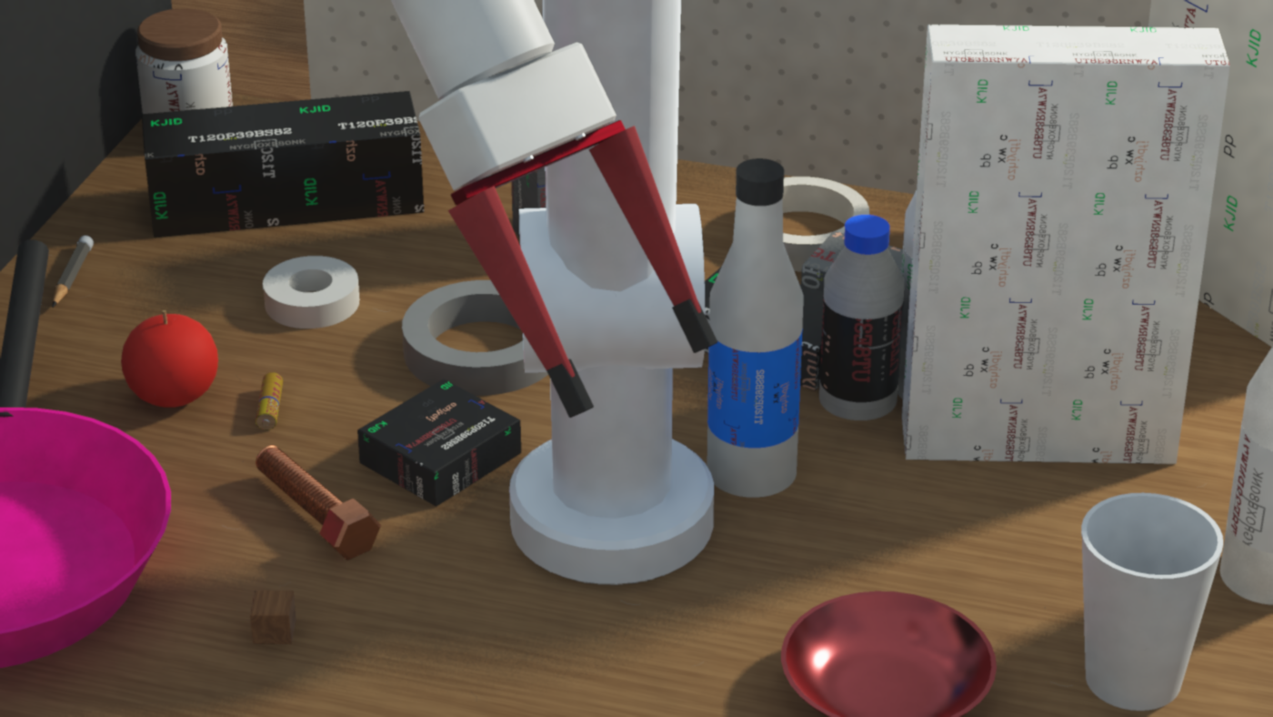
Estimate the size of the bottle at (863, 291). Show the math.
True size ~ 14.6 cm
Opposite edges: (857, 420), (867, 214)
Apparent size = sqrt((867 - 857)**2 + (420 - 214)**2) = 206 px
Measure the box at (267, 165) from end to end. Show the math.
True size ~ 20.5 cm
Opposite edges: (147, 176), (420, 152)
Apparent size = sqrt((420 - 147)**2 + (176 - 152)**2) = 274 px
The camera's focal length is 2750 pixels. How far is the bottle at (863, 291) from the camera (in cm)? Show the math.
Depth = focal length * true size / apparent size = 2750 * 14.6 / 206 = 194.9 cm
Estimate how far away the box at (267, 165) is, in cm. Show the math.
Depth = focal length * true size / apparent size = 2750 * 20.5 / 274 = 205.7 cm
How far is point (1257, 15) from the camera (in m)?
1.866
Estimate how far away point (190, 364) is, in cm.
186.6
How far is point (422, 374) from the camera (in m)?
1.921
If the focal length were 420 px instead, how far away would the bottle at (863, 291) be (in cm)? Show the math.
Depth = focal length * true size / apparent size = 420 * 14.6 / 206 = 29.8 cm
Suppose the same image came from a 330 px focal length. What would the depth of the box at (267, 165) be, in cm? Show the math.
Depth = focal length * true size / apparent size = 330 * 20.5 / 274 = 24.7 cm
